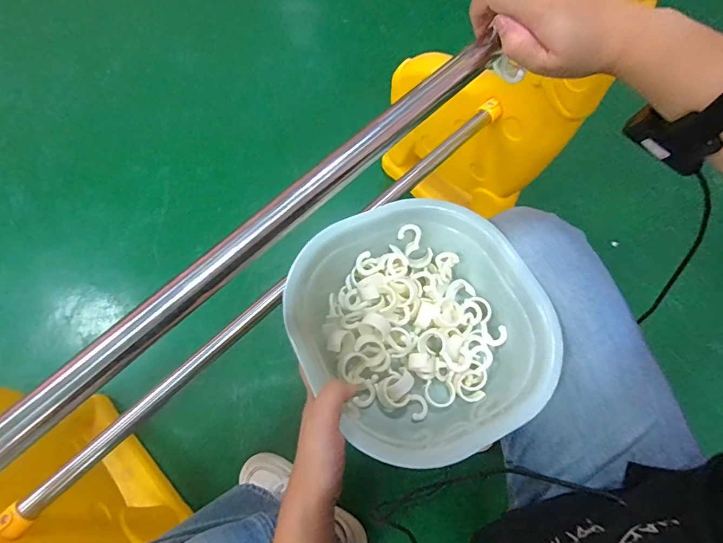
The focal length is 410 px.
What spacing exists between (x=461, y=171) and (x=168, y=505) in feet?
2.70

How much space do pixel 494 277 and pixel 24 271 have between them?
1.05 meters

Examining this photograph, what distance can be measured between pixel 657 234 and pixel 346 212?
2.350ft

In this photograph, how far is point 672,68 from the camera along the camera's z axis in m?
0.30

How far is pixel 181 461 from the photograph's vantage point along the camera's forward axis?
2.670 feet

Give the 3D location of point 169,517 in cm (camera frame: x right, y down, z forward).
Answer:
(-34.2, 43.7, 73.4)

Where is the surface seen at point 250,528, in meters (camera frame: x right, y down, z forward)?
(-0.111, 0.257, 0.412)

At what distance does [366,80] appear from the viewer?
1269mm

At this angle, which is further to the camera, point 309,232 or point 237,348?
point 309,232

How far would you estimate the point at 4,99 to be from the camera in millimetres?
1111

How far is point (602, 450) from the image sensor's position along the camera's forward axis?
399mm

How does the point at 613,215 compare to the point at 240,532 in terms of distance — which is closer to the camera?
the point at 240,532

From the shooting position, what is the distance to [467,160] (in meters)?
0.76

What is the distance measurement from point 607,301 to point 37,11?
1.74m

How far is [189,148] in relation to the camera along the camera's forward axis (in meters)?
1.08

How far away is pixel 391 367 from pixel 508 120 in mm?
446

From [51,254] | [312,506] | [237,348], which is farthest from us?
[51,254]

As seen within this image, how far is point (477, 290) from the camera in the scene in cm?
46.6

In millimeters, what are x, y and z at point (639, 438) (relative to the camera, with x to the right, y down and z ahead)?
(263, 157, 389)

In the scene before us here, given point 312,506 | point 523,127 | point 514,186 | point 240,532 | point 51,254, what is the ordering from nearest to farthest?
point 312,506, point 240,532, point 523,127, point 514,186, point 51,254

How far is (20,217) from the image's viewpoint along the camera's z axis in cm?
100.3

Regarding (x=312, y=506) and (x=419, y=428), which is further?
(x=419, y=428)

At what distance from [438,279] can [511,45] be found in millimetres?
234
